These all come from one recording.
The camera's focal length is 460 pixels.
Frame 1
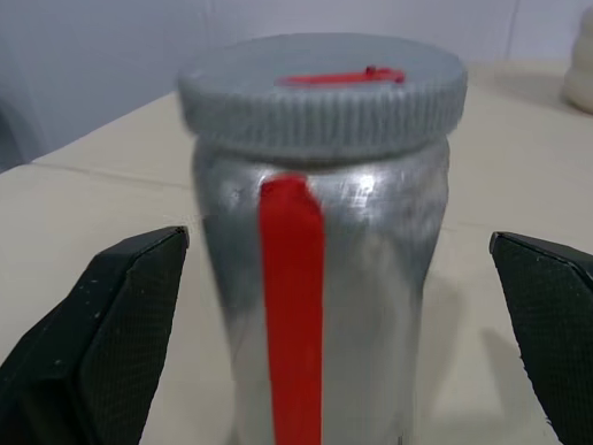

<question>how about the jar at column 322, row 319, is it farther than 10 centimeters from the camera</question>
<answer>no</answer>
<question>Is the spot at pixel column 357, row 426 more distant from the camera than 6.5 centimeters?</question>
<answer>yes</answer>
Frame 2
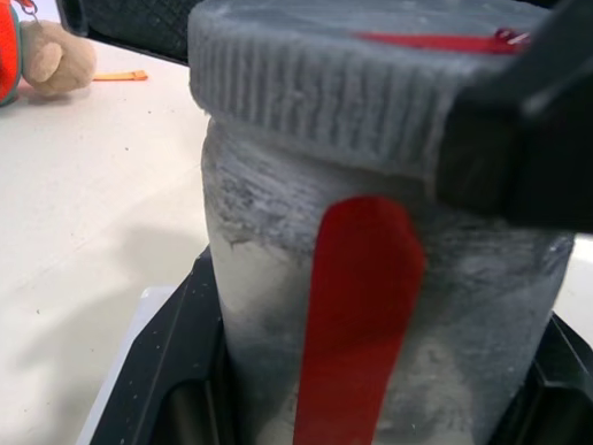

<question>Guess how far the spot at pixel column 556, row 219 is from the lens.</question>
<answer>4.8 centimeters</answer>
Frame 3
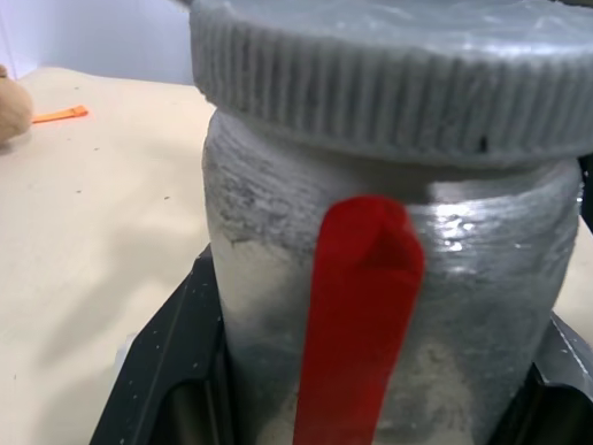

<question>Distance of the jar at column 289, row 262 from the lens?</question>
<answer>5.5 centimeters</answer>
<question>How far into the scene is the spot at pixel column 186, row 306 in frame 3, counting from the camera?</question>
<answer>6.8 centimeters</answer>
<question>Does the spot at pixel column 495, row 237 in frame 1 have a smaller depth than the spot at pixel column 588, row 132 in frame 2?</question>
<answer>no</answer>
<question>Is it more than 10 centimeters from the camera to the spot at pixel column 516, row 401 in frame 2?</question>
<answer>no</answer>
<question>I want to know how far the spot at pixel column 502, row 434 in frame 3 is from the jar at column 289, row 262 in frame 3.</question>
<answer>4.0 centimeters</answer>
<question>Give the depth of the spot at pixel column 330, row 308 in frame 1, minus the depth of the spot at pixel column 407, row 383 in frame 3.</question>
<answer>2.2 centimeters</answer>
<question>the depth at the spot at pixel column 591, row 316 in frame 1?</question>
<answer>6.7 centimeters</answer>
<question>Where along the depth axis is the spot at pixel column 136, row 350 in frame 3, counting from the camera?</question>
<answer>6.3 centimeters</answer>
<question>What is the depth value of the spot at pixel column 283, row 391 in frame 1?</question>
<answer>8.6 centimeters</answer>
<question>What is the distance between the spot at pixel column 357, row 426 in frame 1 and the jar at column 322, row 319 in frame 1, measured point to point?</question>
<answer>3.1 centimeters</answer>
